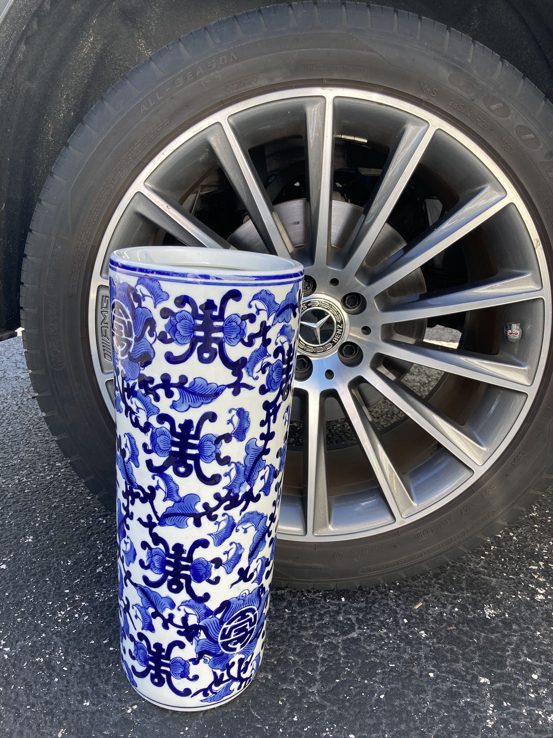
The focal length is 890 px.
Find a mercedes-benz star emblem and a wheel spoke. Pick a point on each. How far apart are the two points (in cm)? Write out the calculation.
Mercedes-benz star emblem: pixel (319, 326), depth ≈ 108.9 cm
Wheel spoke: pixel (320, 176), depth ≈ 105.6 cm
Difference across the image ≈ 17.5 cm
Depth difference = 108.9 - 105.6 = 3.3 cm
Straight-line distance = √(difference across the image² + depth difference²) = √(17.5² + 3.3²) = 17.8 cm
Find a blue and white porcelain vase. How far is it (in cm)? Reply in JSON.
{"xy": [198, 461], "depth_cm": 89.3}
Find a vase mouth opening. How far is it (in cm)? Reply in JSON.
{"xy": [202, 262], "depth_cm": 99.0}
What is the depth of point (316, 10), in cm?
102.6
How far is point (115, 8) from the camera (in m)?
1.170
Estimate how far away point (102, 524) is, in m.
1.305
